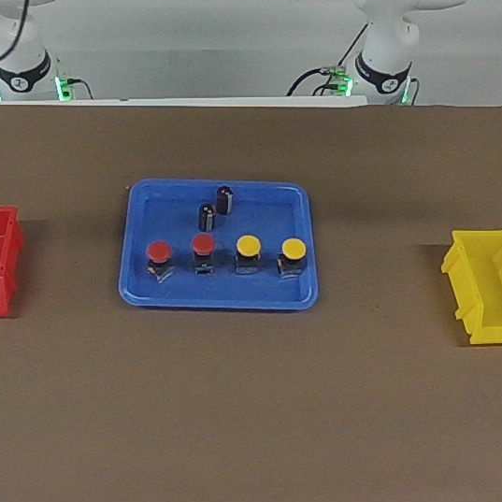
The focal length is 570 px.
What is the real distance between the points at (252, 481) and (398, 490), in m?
0.204
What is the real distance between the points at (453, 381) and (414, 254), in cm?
23.2
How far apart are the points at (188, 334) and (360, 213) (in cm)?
40.6
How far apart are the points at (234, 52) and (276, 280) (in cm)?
113.0
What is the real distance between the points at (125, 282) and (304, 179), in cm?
41.5
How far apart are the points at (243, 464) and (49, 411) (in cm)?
29.8
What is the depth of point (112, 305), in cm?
96.5
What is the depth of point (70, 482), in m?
0.805
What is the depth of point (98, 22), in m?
1.785
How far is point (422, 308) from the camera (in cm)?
96.8
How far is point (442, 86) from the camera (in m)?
2.055
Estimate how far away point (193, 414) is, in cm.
86.3
